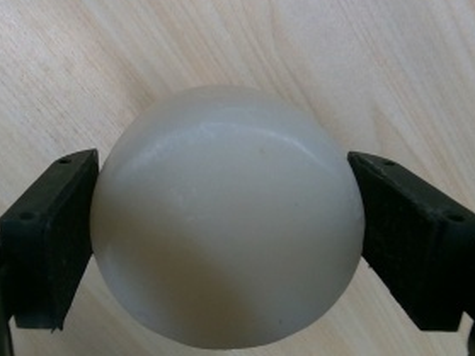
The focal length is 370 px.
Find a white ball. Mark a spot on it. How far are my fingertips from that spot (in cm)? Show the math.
Where the fingertips would meet: at (219, 172), depth ≈ 11.2 cm
White ball: at (227, 213), depth ≈ 7.4 cm
Ahead = object depth - fingertip depth = 7.4 - 11.2 = -3.8 cm
Right of the fingertips ≈ -0.1 cm
Down from the fingertips ≈ 0.6 cm
Straight-line distance = sqrt(ahead^2 + right^2 + down^2) = sqrt((-3.8)^2 + (-0.1)^2 + 0.6^2) = 3.8 cm
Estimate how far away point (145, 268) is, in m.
0.079
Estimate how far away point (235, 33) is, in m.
0.143
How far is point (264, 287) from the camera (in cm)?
7.8
